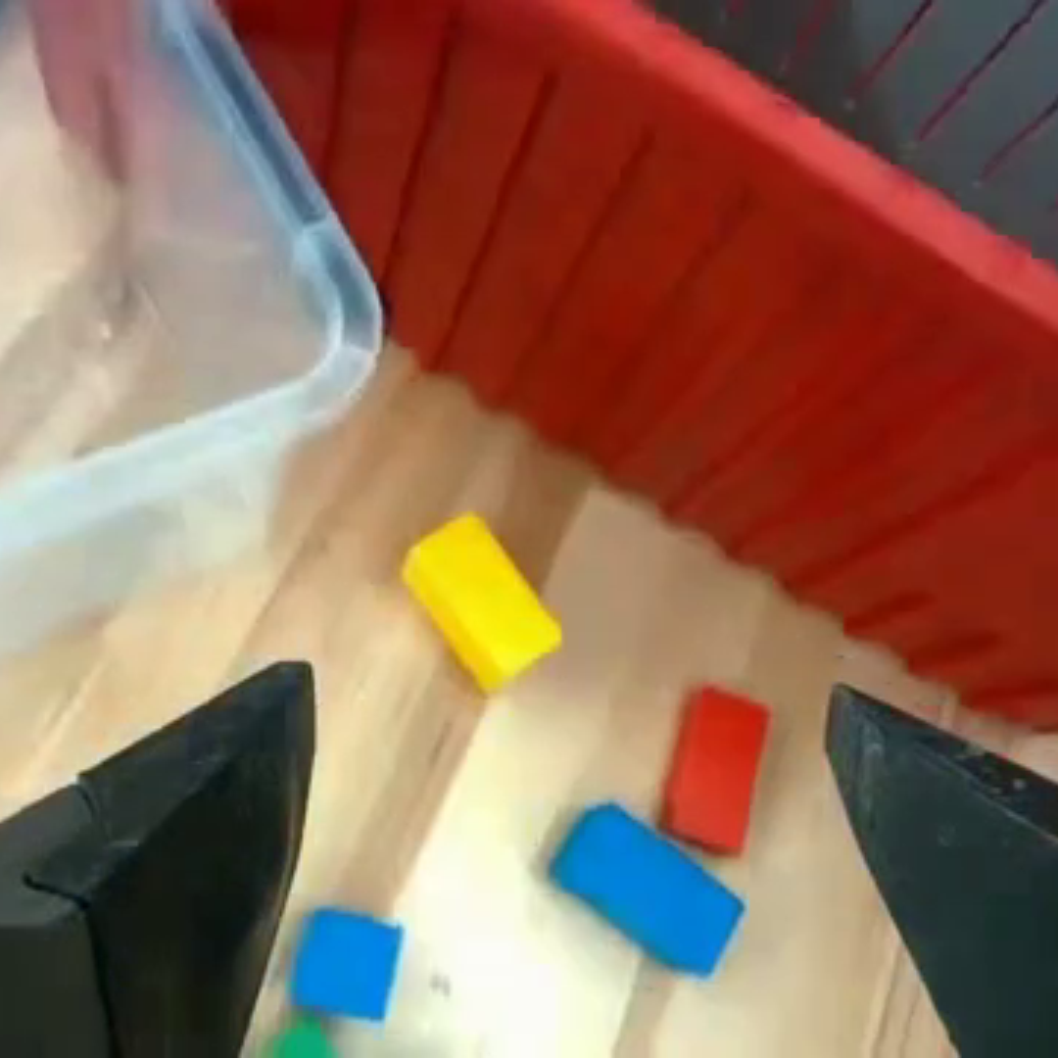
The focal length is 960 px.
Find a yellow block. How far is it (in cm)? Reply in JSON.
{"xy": [480, 598], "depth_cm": 35.4}
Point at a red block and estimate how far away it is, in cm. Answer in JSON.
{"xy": [715, 768], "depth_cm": 36.8}
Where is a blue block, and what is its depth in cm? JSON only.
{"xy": [648, 886], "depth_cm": 33.4}
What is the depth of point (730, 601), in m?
0.41
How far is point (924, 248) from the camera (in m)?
0.23
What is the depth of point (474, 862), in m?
0.35
